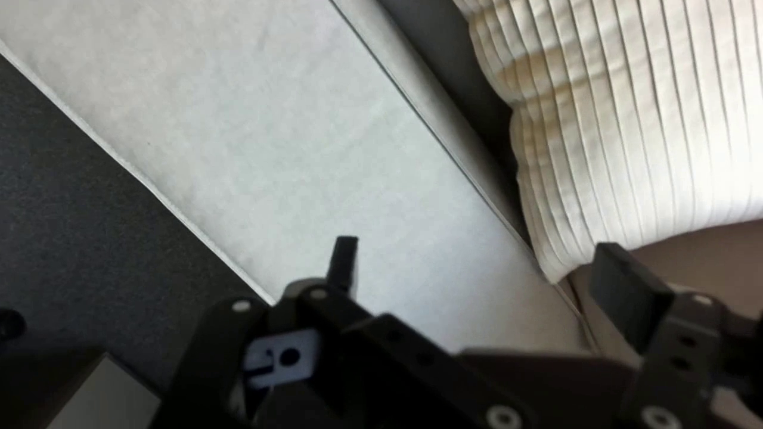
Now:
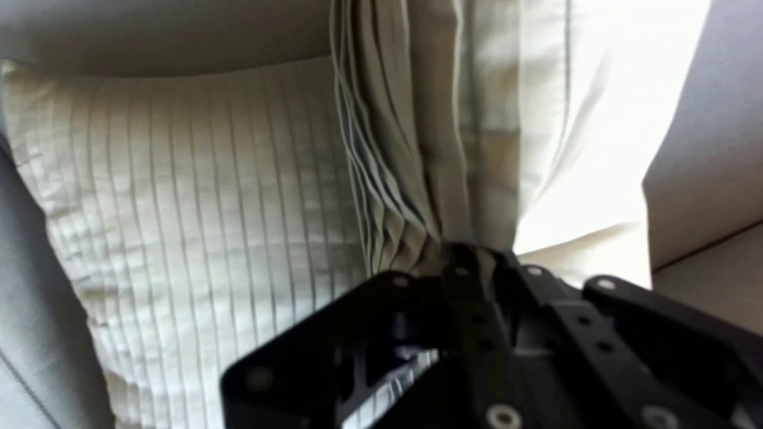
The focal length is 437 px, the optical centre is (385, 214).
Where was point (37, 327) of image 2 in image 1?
[407, 63]
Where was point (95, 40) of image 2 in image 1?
out of view
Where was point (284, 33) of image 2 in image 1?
out of view
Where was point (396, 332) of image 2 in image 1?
on the gripper
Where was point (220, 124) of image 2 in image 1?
out of view
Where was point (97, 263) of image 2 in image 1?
out of view
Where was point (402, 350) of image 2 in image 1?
on the gripper
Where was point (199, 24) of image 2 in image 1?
out of view
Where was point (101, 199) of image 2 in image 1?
out of view
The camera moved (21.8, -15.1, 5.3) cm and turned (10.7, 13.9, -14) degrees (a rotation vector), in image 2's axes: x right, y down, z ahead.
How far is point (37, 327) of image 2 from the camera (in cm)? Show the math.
In image 1: (407, 63)
Lens distortion: small
With the camera's turn undone = (407, 63) rotated by (-10.7, -13.9, 14) degrees = (327, 145)
Parallax in x = 327 − 37 = 290 px
Pixels from centre = 327 − 385 = -58 px
Depth = (focal length × move right − pixels from centre × move ahead) / parallax = (437 × 21.8 − (-58) × 5.3) / 290 = (9526.6 − (-307.4)) / 290 = 9834 / 290 = 33.9 cm
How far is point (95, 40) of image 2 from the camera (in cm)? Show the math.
In image 1: out of view, so can't triangulate
Estimated depth ≈ 35.3 cm
